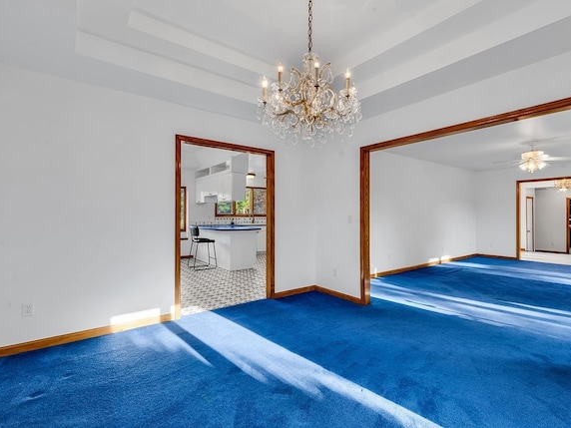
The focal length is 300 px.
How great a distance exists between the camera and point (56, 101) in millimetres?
3009

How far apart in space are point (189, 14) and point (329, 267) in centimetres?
366

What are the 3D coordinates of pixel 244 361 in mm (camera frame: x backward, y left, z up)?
(-2556, 350, -1265)

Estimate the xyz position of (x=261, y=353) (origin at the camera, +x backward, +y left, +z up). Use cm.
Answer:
(-270, 22, -127)

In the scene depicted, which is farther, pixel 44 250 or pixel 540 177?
pixel 540 177

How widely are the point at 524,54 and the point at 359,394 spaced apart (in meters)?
3.02

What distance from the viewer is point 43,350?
9.35 feet

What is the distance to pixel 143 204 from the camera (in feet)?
11.2

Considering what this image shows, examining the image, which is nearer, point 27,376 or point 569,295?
point 27,376

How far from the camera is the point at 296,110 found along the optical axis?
2.52 metres

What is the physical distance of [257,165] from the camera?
352 inches

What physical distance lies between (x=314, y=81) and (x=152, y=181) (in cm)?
222

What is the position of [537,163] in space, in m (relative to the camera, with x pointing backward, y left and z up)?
(-5.50, -4.87, 0.98)

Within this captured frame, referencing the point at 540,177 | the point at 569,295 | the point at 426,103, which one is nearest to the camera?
the point at 426,103

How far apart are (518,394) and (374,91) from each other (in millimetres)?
3023

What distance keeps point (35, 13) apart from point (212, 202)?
6807mm

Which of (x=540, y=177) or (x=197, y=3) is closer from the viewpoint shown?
(x=197, y=3)

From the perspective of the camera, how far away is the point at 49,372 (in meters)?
2.45

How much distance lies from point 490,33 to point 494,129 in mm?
2801

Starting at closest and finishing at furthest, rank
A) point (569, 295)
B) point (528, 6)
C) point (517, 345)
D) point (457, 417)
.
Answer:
point (457, 417)
point (528, 6)
point (517, 345)
point (569, 295)

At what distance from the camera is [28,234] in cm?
288

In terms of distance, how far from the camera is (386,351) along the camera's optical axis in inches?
106

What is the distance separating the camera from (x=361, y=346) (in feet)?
9.17
